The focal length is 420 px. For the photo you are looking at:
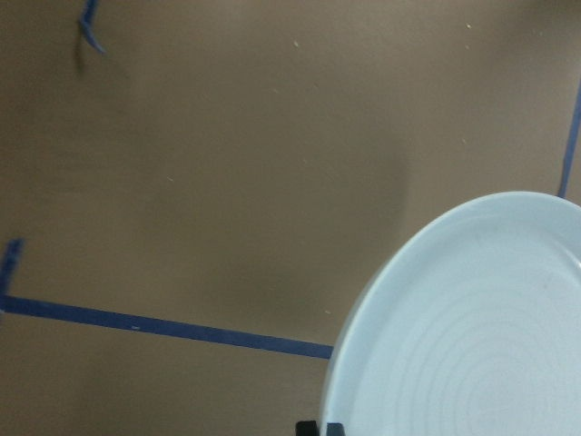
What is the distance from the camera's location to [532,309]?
0.668 ft

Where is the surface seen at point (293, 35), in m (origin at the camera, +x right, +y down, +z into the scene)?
(0.002, -0.133, 0.303)

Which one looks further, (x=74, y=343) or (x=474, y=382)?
(x=74, y=343)

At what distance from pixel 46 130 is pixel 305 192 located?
0.173 m

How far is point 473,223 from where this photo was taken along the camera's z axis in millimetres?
189

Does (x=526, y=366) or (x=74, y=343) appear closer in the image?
(x=526, y=366)

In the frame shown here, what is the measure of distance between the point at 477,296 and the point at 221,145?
0.613ft

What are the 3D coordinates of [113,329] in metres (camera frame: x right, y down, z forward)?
(-0.116, 0.071, 0.276)

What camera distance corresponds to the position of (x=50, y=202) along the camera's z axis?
0.859 feet

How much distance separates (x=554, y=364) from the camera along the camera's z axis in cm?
20.5

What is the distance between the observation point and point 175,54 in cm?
28.0

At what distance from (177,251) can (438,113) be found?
23.0 cm

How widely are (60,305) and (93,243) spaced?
4.3cm

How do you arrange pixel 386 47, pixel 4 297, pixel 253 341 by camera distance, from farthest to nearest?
pixel 386 47 → pixel 253 341 → pixel 4 297

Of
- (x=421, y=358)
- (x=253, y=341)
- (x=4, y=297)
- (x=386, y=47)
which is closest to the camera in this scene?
(x=421, y=358)

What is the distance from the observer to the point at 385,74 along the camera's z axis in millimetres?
326

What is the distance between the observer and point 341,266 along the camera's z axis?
1.058ft

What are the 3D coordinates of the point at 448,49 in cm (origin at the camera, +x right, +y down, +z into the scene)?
(12.8, -13.8, 34.2)

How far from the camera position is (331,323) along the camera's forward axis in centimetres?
32.2

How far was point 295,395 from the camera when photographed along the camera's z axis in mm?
316

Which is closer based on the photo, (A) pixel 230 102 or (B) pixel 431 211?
(A) pixel 230 102

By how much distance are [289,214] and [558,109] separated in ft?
0.887

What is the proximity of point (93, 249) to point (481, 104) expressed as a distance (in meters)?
0.320
